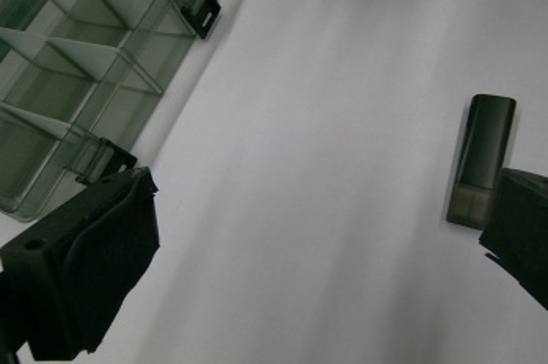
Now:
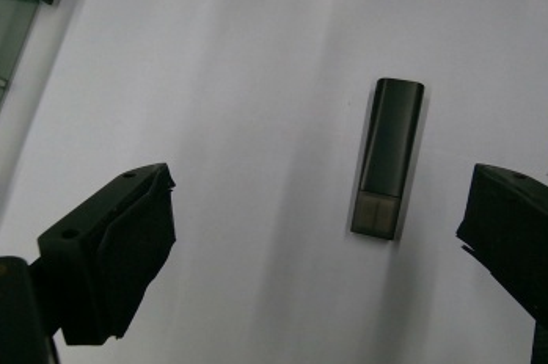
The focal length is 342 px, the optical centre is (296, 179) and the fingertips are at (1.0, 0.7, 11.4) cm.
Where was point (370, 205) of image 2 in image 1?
[466, 196]
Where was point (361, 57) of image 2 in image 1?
[459, 80]
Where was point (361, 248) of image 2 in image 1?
[456, 236]
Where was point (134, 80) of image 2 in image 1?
[261, 93]
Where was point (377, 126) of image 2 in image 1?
[473, 131]
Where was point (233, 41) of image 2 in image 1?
[345, 67]
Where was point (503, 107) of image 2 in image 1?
out of view
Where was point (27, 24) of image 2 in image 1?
[184, 51]
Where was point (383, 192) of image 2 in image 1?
[479, 184]
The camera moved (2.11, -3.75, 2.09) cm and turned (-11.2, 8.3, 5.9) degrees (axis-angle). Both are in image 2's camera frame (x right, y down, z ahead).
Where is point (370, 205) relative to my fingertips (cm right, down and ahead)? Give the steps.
In image 1: (466, 196)
Lens distortion: small
With the camera's turn undone = (466, 196) rotated by (11.2, -8.3, -5.9) degrees = (407, 115)
Disparity in y = 115 − 205 = -90 px
Pixels from centre = 115 − 179 = -64 px
Depth = (focal length × move down − pixels from centre × move ahead) / disparity = (342 × (-3.75) − (-64) × 2.09) / (-90) = (-1282.5 − (-133.76)) / (-90) = -1148.74 / (-90) = 12.8 cm
Right of the camera = (x − centre x) × depth / focal length = (370 − 296) × 12.8 / 342 = 2.8 cm
Down from the camera = (y − centre y) × depth / focal length = (205 − 179) × 12.8 / 342 = 1.0 cm
Offset = (right, down, depth) − fingertips = (2.8, 1.0, 12.8) − (1.0, 0.7, 11.4) = (1.8, 0.3, 1.4) cm
If I closed now, would that point be between the fingertips? maybe
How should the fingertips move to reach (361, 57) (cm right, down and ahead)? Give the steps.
In image 1: (459, 80)
Lens distortion: small
With the camera's turn undone = (459, 80) rotated by (11.2, -8.3, -5.9) degrees = (398, -4)
Disparity in y = -4 − 57 = -61 px
Pixels from centre = -4 − 179 = -183 px
Depth = (focal length × move down − pixels from centre × move ahead) / disparity = (342 × (-3.75) − (-183) × 2.09) / (-61) = (-1282.5 − (-382.47)) / (-61) = -900.03 / (-61) = 14.8 cm
Right of the camera = (x − centre x) × depth / focal length = (361 − 296) × 14.8 / 342 = 2.8 cm
Down from the camera = (y − centre y) × depth / focal length = (57 − 179) × 14.8 / 342 = -5.3 cm
Offset = (right, down, depth) − fingertips = (2.8, -5.3, 14.8) − (1.0, 0.7, 11.4) = (1.8, -6.0, 3.4) cm
If I closed now, would that point be between the fingertips? no
